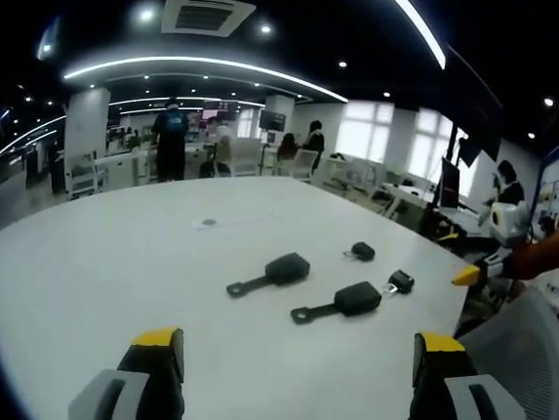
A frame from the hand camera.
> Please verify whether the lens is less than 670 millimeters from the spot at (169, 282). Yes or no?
yes
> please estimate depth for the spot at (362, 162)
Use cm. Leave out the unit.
414.1
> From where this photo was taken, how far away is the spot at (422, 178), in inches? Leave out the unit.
134.6
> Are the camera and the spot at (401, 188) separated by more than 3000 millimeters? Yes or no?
no
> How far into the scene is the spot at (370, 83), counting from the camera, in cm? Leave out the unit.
362.3
